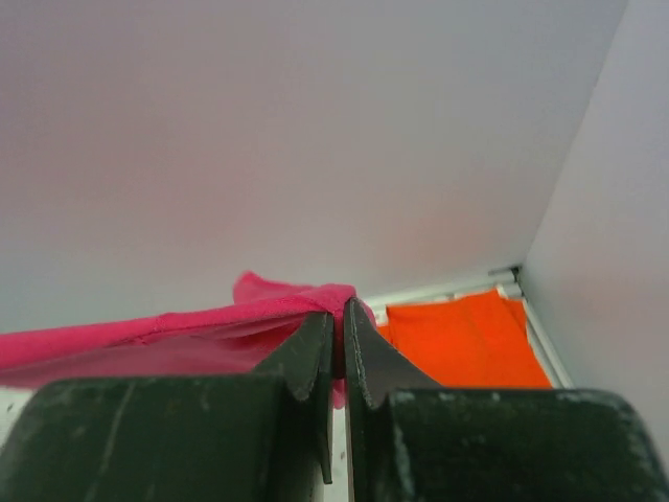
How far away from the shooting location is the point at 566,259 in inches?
24.03

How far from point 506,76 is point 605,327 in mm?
352

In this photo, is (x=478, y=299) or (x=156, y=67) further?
(x=478, y=299)

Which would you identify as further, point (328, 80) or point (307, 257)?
point (307, 257)

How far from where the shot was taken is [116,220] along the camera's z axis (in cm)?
51.7

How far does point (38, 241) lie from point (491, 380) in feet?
2.08

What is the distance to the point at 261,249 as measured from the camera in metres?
0.60

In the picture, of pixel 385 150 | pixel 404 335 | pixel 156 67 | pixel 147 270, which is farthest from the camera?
pixel 404 335

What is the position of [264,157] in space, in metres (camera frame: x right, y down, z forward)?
(-0.092, -0.118, 0.486)

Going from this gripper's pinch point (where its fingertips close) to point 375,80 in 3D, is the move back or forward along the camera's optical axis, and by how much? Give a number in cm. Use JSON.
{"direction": "forward", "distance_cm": 28.7}

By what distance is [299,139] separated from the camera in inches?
18.68

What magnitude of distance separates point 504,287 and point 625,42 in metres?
0.42

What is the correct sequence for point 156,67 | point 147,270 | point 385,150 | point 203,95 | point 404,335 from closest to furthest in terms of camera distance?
point 156,67 → point 203,95 → point 385,150 → point 147,270 → point 404,335

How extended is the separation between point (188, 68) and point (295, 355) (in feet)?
1.28

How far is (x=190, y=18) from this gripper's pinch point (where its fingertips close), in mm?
343

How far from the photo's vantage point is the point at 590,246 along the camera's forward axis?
0.55 meters

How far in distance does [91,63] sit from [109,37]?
0.03 m

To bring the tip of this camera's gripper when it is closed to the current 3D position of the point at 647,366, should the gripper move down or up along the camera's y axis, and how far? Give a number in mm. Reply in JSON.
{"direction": "down", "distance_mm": 111}

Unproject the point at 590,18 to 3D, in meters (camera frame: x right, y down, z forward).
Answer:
(0.258, -0.249, 0.423)

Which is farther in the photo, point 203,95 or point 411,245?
point 411,245

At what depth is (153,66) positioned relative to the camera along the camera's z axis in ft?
1.27

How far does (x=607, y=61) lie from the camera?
458mm

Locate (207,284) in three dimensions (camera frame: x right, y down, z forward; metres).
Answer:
(-0.213, 0.043, 0.645)

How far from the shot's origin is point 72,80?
1.261ft

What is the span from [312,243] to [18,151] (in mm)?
360

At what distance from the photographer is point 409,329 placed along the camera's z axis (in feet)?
2.12

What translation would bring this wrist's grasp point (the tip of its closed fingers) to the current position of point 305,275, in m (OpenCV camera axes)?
(-0.059, 0.011, 0.519)
